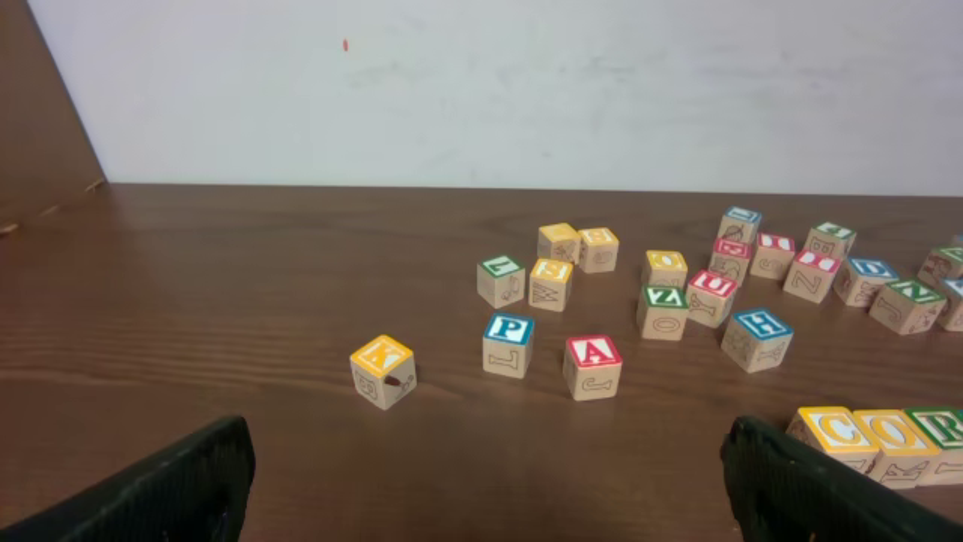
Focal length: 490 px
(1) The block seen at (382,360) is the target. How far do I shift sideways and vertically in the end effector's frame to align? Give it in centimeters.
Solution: left 6.4 cm, down 11.5 cm
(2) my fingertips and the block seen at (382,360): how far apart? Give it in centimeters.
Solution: ~22.5 cm
